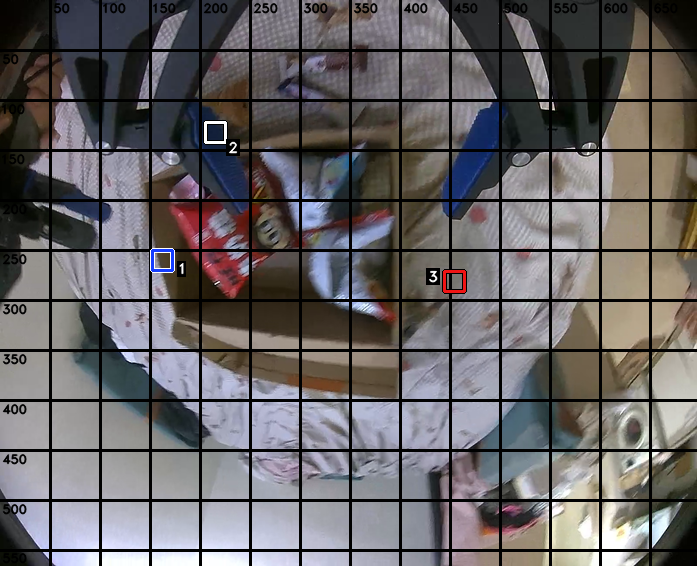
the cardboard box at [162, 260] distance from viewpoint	11 inches
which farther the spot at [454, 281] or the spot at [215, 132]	The spot at [454, 281]
